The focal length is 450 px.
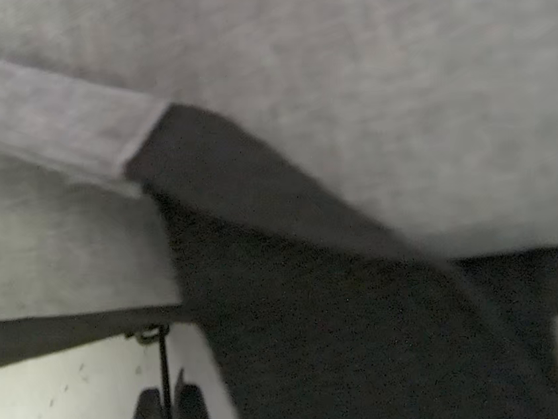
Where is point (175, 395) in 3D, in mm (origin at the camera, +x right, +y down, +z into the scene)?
(-21, 34, 89)

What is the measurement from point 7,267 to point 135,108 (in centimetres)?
4.1

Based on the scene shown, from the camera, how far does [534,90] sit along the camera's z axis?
0.07m

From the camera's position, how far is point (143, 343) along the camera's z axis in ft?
0.38

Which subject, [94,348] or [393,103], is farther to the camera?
[94,348]

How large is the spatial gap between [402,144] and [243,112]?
0.081ft

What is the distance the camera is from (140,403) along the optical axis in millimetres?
86

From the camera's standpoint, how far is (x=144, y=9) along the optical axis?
75 mm

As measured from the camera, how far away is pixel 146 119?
0.07 meters

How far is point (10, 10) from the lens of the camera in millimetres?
73

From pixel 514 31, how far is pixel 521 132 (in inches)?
0.54

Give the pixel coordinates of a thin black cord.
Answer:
(164,361)

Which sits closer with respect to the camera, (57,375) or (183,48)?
(183,48)

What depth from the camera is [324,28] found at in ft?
0.24

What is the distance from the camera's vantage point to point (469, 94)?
0.241 feet

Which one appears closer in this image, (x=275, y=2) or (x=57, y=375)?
(x=275, y=2)

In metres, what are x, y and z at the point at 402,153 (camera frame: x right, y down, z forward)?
(0.018, -0.008, 0.074)

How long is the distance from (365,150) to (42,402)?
0.350 feet
